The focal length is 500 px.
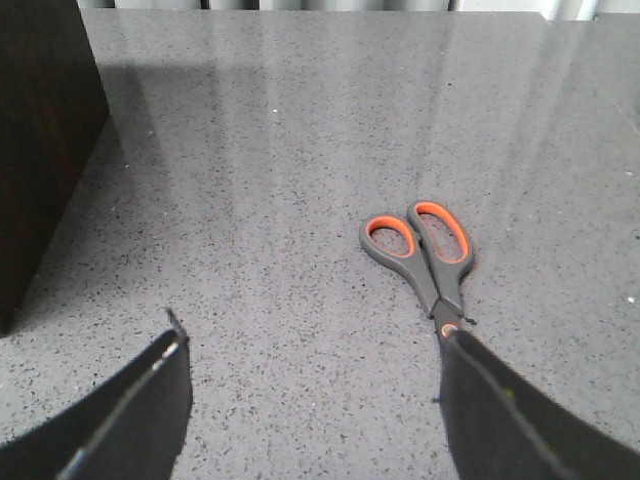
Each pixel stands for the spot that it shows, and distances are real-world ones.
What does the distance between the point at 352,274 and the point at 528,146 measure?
22.8 cm

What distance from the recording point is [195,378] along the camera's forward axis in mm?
293

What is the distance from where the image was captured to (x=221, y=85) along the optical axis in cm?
52.5

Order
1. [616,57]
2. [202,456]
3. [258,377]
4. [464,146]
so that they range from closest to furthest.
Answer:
[202,456] → [258,377] → [464,146] → [616,57]

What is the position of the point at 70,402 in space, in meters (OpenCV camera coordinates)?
(-0.138, 0.089, 0.282)

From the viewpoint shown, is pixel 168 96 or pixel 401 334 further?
pixel 168 96

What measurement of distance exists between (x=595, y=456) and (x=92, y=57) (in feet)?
1.554

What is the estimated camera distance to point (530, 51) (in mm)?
590

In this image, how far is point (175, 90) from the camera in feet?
1.689

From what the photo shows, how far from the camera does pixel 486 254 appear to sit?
364 mm

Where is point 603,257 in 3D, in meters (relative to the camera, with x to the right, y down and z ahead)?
(0.204, 0.013, 0.364)

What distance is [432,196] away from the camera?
16.08 inches

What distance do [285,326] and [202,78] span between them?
13.00 inches

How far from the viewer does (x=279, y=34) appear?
2.007 feet

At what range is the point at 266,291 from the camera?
337 millimetres

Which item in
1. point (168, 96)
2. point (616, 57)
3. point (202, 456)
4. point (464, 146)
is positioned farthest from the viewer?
point (616, 57)

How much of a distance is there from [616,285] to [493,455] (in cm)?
31.0

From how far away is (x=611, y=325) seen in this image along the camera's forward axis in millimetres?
323

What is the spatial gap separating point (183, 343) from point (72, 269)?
0.277 metres

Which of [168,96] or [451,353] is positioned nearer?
[451,353]

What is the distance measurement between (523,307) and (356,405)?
13.3cm

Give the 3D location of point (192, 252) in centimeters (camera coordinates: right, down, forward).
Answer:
(-9.1, 0.9, 36.0)

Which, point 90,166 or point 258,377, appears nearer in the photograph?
point 258,377
